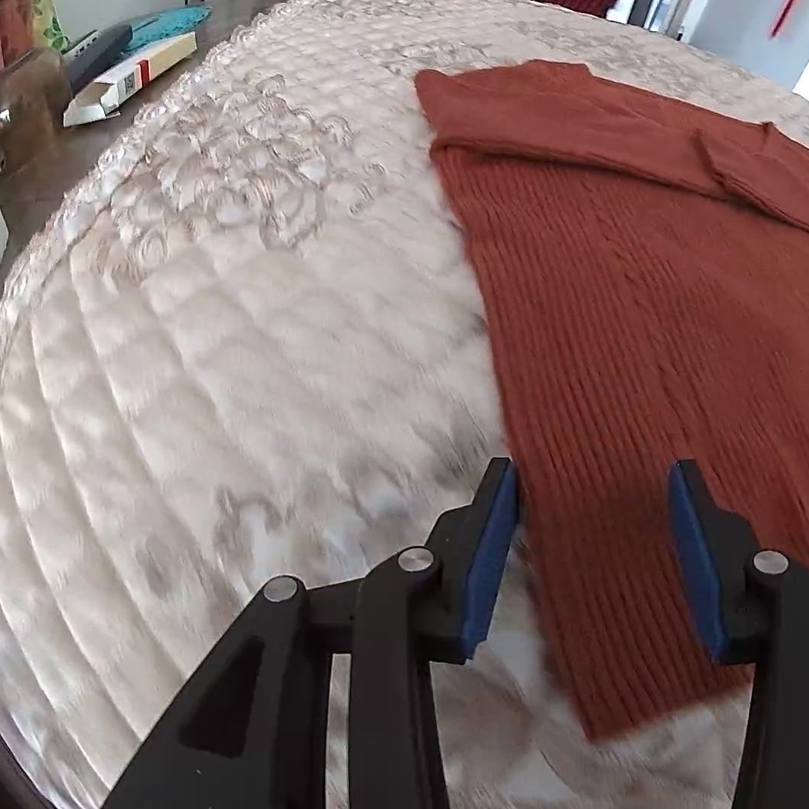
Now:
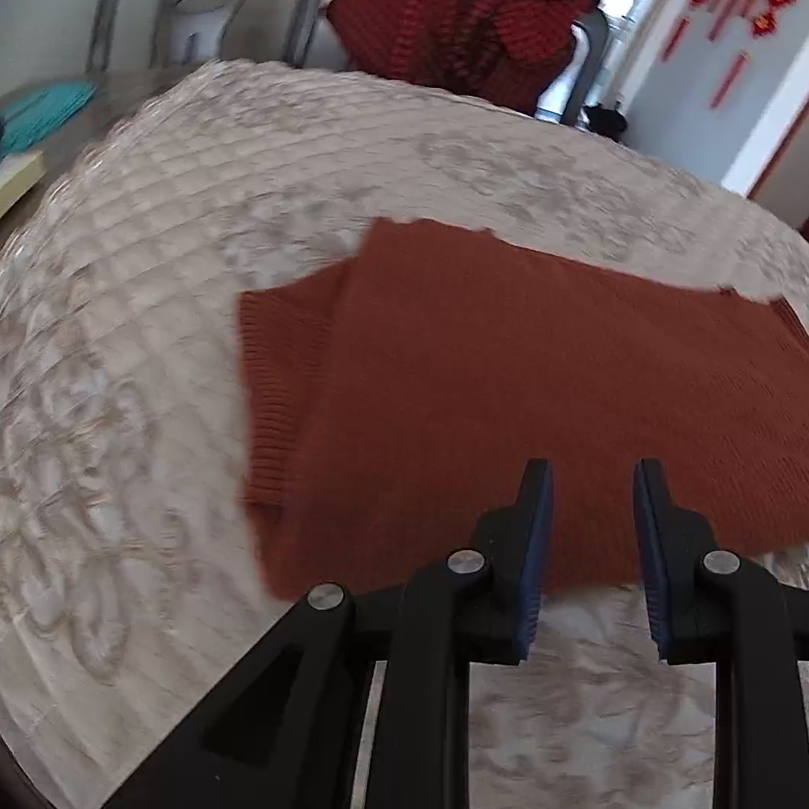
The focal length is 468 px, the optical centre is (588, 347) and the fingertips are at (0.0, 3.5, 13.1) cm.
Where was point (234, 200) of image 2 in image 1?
[385, 47]
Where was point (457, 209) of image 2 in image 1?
[556, 57]
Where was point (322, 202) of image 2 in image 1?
[455, 49]
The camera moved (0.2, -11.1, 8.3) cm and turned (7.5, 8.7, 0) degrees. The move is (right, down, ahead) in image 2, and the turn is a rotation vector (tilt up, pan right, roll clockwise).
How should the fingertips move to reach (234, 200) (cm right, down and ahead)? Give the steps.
Same point in image 1: (385, 47)
Lens distortion: too large to triangulate
Depth ≈ 19.9 cm
Right of the camera ≈ -20.1 cm
Down from the camera ≈ -8.4 cm
Offset = (right, down, depth) - fingertips = (-20.1, -8.4, 19.9) - (0.0, 3.5, 13.1) = (-20.1, -11.9, 6.8) cm
If I closed now, would that point be between the fingertips? no
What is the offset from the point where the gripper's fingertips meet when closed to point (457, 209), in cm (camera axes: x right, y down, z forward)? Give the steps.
Same point in image 1: (556, 57)
Lens distortion: too large to triangulate
Depth ≈ 28.2 cm
Right of the camera ≈ -8.4 cm
Down from the camera ≈ -8.9 cm
Offset = (right, down, depth) - fingertips = (-8.4, -8.9, 28.2) - (0.0, 3.5, 13.1) = (-8.4, -12.4, 15.1) cm
If I closed now, would that point be between the fingertips? no
